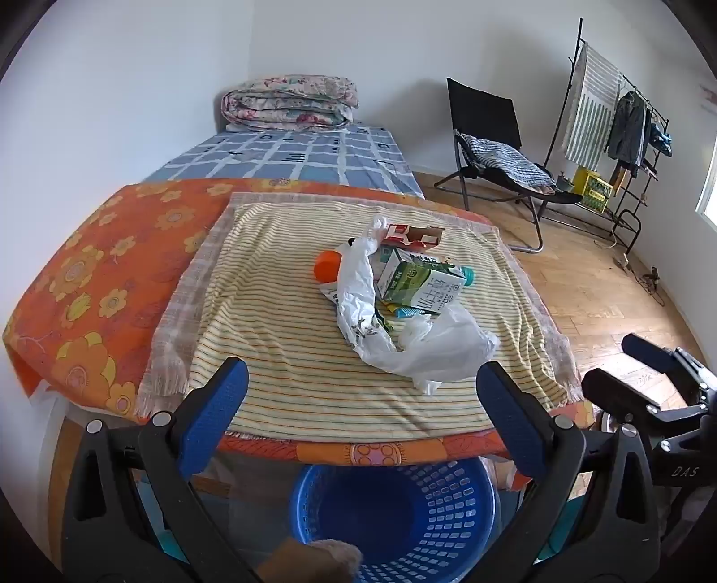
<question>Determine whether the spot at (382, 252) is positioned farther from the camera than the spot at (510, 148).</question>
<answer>No</answer>
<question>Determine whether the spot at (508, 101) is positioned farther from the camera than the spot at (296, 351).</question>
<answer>Yes</answer>
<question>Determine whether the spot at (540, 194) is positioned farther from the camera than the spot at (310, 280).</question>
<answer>Yes</answer>
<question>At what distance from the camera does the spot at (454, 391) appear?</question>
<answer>12.0 in</answer>
